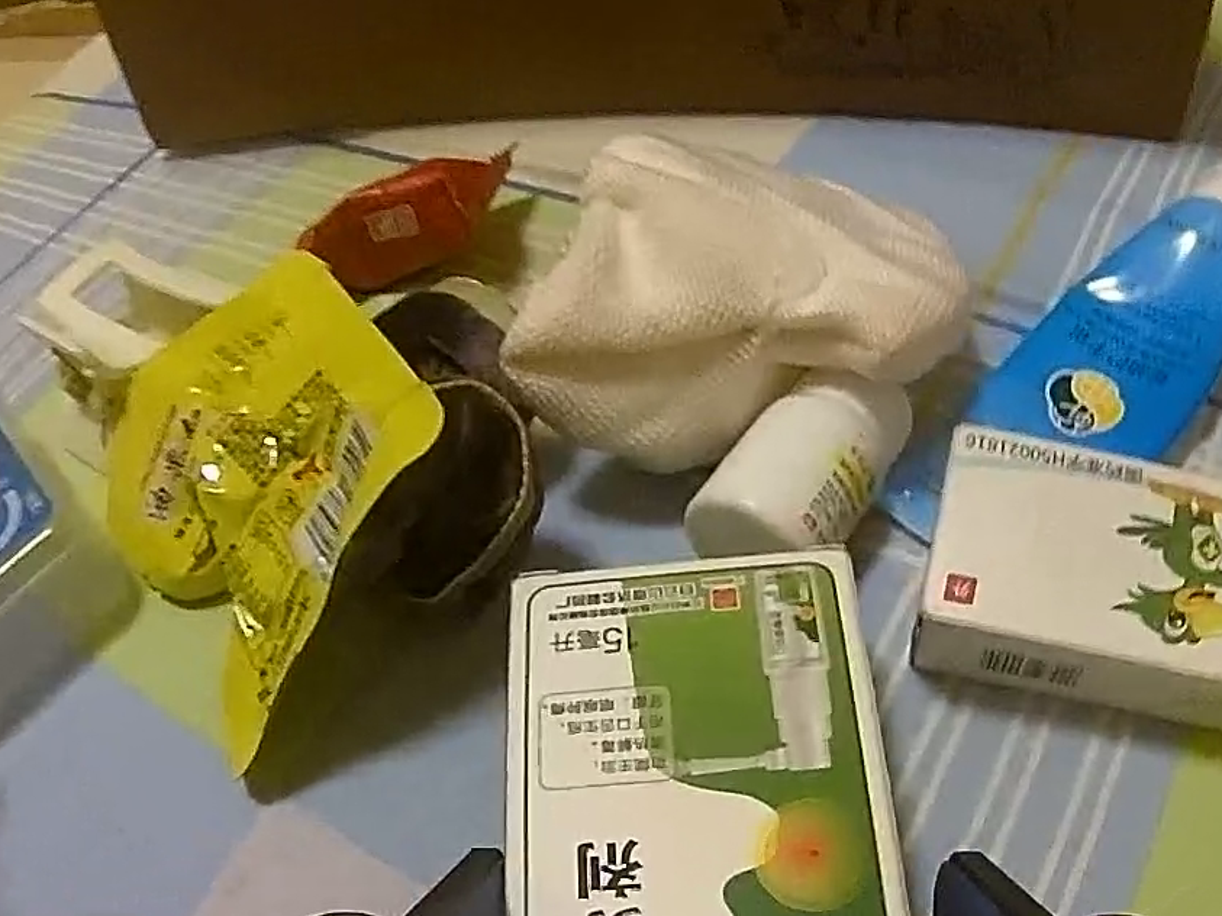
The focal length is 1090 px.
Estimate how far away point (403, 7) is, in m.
0.27
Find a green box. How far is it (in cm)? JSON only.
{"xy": [713, 860], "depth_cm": 13.1}
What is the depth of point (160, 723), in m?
0.20
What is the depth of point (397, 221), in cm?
25.4
